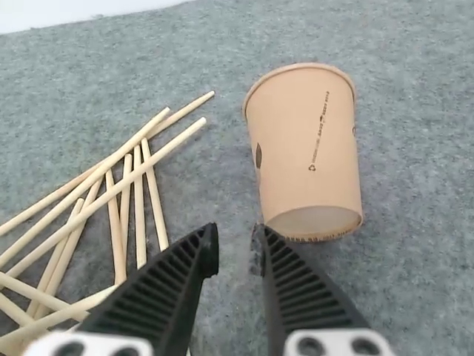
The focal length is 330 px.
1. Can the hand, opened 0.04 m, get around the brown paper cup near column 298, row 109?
No.
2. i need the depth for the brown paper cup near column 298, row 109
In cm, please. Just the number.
18.2
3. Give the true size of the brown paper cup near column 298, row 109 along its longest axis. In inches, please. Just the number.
4.0
